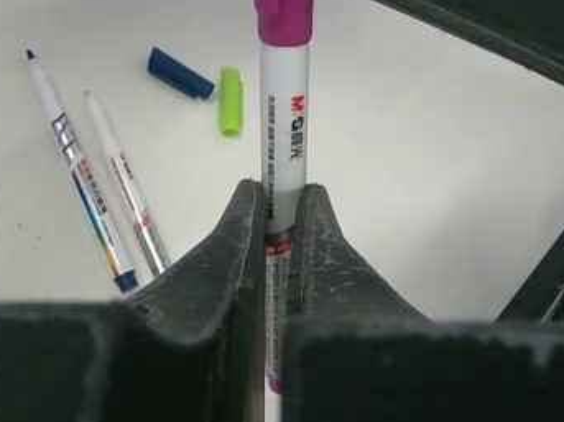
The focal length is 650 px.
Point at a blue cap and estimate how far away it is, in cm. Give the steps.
Pixel: (161, 64)
Edge pixels: (149, 57), (210, 96)
Size in pixels = sqrt((210 - 149)^2 + (96 - 57)^2) = 72 px
Actual size ≈ 4.1 cm
Distance from the camera = focal length * actual size / size in pixels = 650 * 4.1 / 72 = 37.0 cm
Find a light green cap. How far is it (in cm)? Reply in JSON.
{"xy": [231, 92], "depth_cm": 38.1}
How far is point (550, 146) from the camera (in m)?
0.540
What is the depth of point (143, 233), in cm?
31.5
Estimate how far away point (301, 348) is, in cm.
3.3
